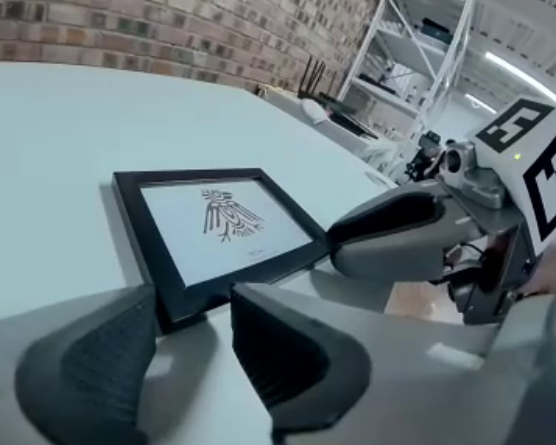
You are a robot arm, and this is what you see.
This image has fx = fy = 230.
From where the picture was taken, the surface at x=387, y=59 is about 2.14 m away.
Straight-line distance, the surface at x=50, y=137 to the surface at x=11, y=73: 0.23 m.
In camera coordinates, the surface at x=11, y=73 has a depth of 0.15 m.
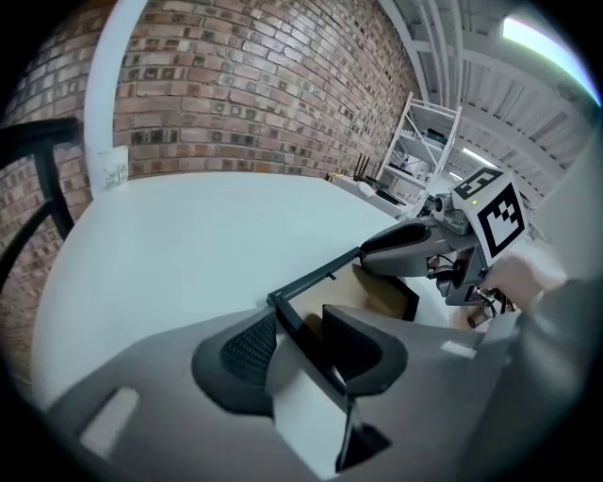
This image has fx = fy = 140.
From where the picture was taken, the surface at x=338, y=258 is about 0.15 m away.
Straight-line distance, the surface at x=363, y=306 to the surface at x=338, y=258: 0.05 m.
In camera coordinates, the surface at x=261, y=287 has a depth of 0.12 m.
